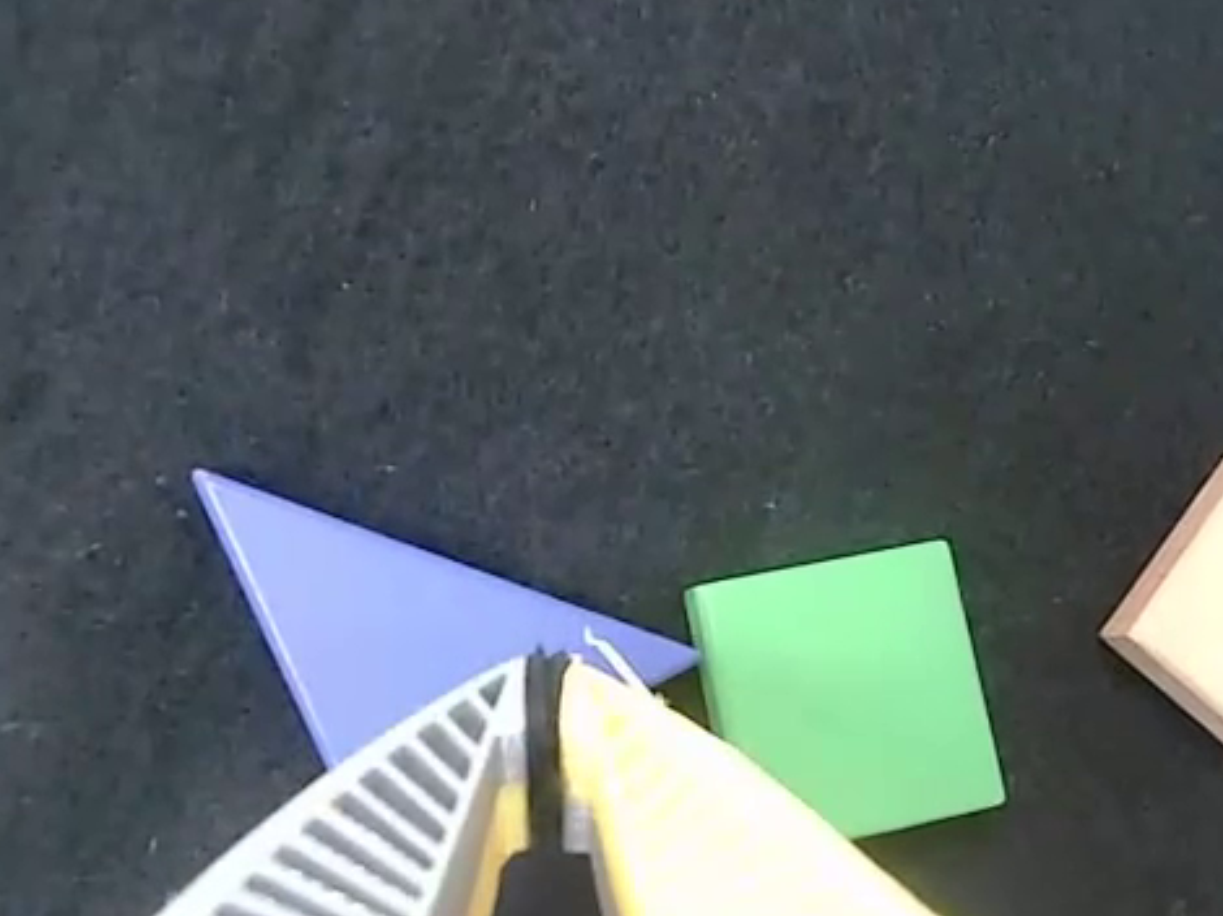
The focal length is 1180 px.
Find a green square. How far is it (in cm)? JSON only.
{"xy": [844, 680], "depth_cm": 15.0}
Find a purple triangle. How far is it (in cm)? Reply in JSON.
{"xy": [362, 612], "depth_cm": 14.2}
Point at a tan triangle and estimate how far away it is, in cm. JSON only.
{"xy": [1221, 620], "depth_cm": 16.2}
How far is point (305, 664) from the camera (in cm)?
14.0
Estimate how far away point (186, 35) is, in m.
0.156
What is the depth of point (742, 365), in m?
0.164
